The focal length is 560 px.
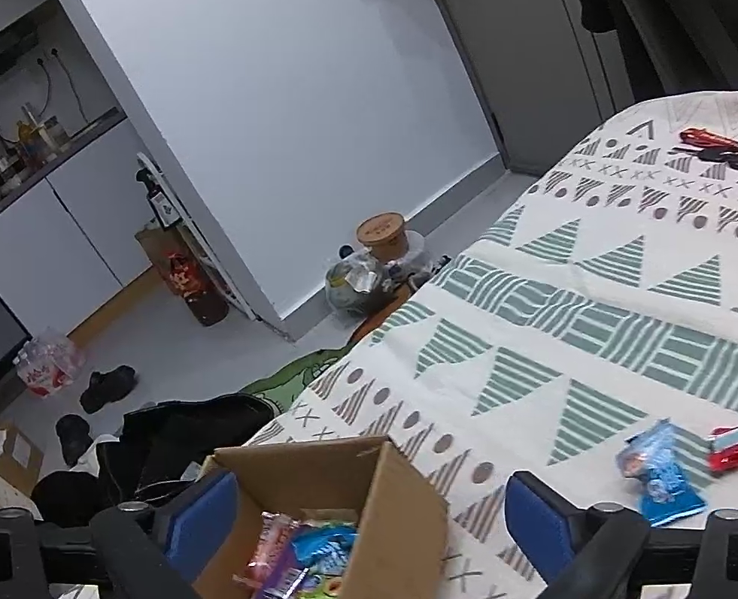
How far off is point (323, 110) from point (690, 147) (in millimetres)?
1074

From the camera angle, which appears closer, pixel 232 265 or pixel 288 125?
pixel 288 125

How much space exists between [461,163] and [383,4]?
1.841 ft

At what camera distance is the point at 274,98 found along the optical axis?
1384mm

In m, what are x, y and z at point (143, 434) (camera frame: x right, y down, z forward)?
(-0.465, 0.271, 1.067)

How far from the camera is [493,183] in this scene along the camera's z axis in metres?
1.814

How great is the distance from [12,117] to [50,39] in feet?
1.466

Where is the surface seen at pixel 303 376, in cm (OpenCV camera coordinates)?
(-16.5, 19.2, 140.3)

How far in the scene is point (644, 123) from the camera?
2.153 feet

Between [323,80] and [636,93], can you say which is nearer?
[636,93]

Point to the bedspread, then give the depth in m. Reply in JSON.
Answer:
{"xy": [693, 314], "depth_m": 0.388}

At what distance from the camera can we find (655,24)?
0.689m

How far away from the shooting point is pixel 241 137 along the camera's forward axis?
136.6 cm

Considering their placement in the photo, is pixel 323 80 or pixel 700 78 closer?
pixel 700 78

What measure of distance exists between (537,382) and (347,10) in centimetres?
133.6

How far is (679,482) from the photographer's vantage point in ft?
0.903

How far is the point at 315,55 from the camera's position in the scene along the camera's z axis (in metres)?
1.408

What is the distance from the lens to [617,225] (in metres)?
0.530
